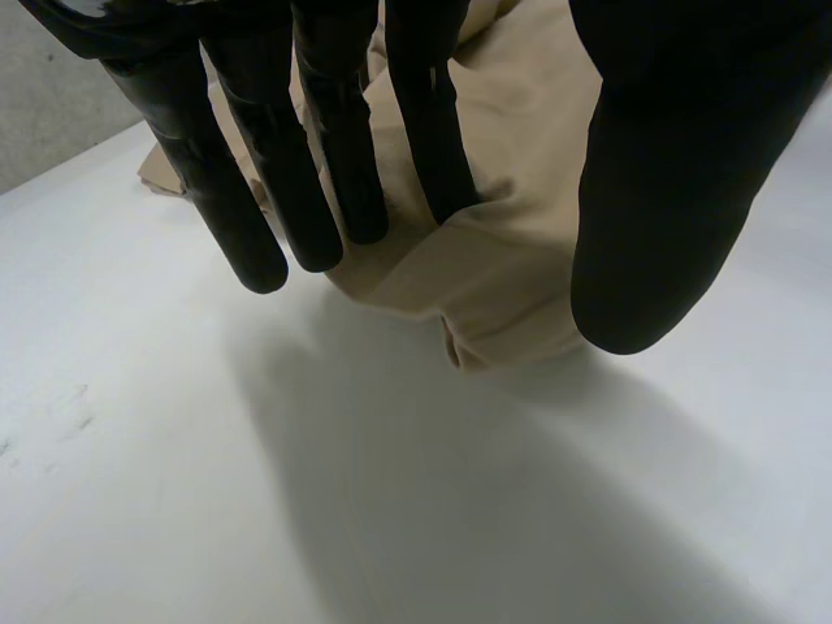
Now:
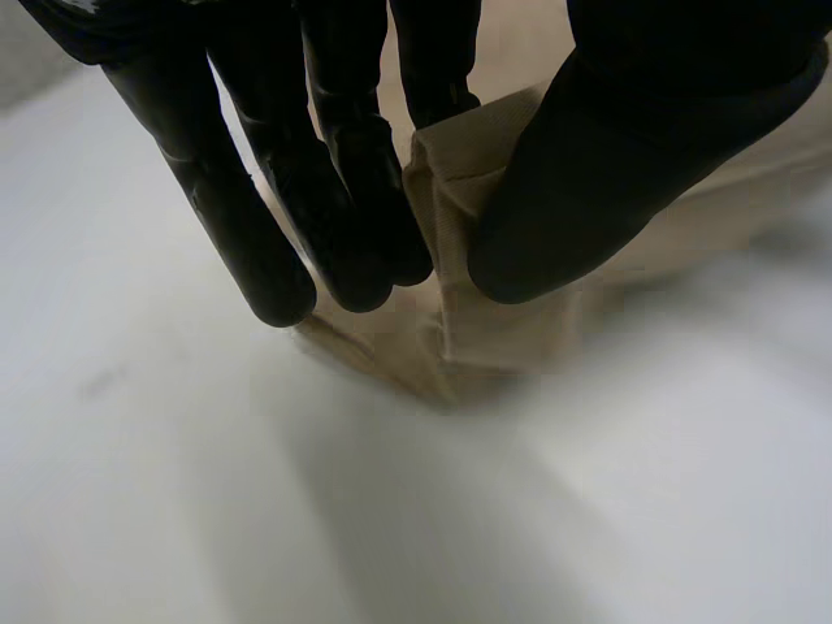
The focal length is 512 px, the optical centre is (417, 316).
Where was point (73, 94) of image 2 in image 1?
[99, 154]
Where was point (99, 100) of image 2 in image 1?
[120, 156]
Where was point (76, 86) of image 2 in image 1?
[104, 147]
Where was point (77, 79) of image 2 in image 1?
[107, 142]
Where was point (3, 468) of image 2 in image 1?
out of view
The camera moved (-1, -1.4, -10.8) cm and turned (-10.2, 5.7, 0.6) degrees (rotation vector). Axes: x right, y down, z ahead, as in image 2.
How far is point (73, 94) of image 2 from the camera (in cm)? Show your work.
Same point in image 1: (99, 154)
Lens distortion: small
With the camera's turn undone = (99, 154) rotated by (10.2, -5.7, -0.6) degrees = (-9, 34)
Parallax in x = -9 - 73 = -82 px
Pixels from centre = -9 - 417 = -426 px
Depth = (focal length * move right - pixels from centre * move ahead) / parallax = (512 * (-1) - (-426) * (-10.8)) / (-82) = (-512 - 4600.8) / (-82) = -5112.8 / (-82) = 62.4 cm
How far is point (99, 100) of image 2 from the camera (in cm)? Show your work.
Same point in image 1: (120, 156)
Lens distortion: small
With the camera's turn undone = (120, 156) rotated by (10.2, -5.7, -0.6) degrees = (17, 37)
Parallax in x = 17 - 99 = -82 px
Pixels from centre = 17 - 417 = -400 px
Depth = (focal length * move right - pixels from centre * move ahead) / parallax = (512 * (-1) - (-400) * (-10.8)) / (-82) = (-512 - 4320) / (-82) = -4832 / (-82) = 58.9 cm
